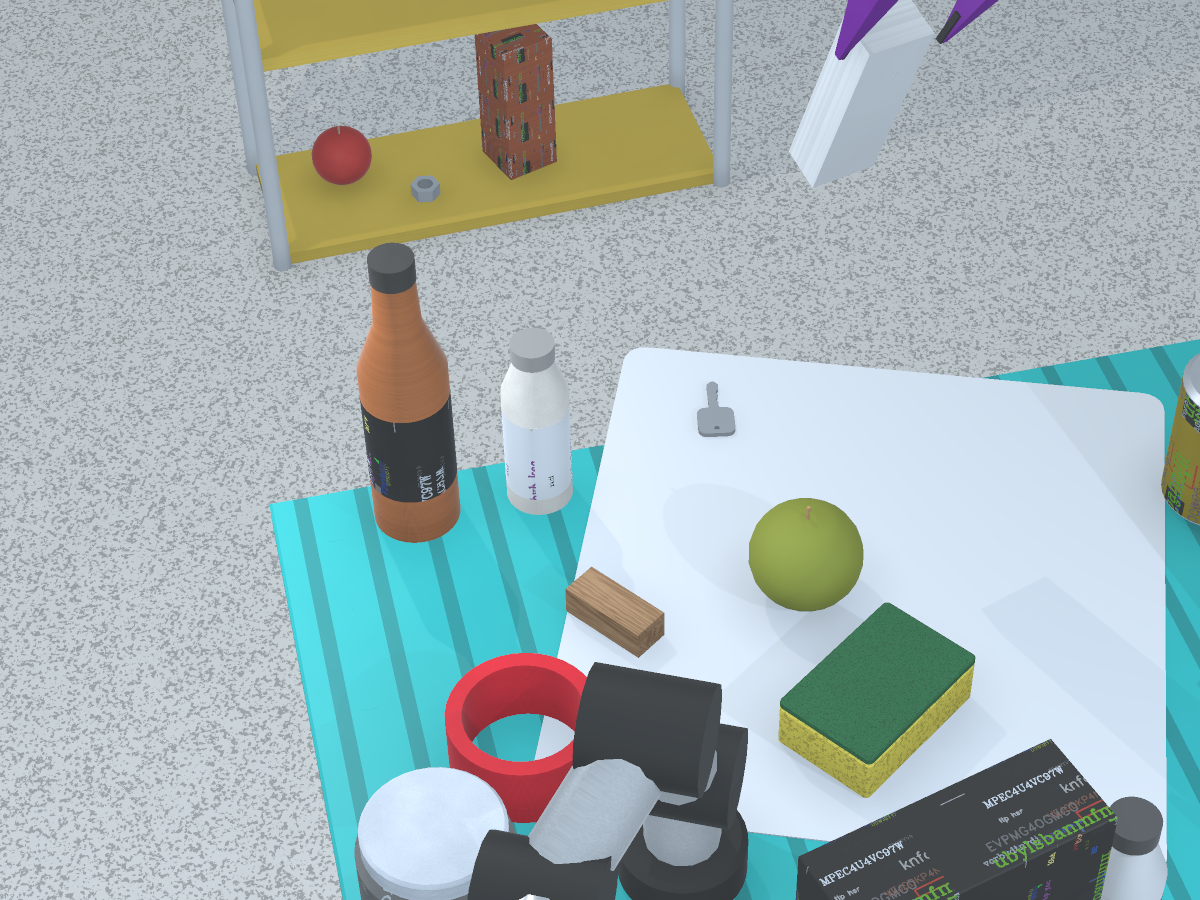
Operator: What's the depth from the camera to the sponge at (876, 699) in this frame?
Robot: That's 5.0 feet.
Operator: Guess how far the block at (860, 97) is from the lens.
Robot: About 4.9 feet.
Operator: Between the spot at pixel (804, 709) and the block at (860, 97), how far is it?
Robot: It comes to 1.2 feet.
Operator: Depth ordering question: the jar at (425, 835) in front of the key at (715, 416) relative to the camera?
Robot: yes
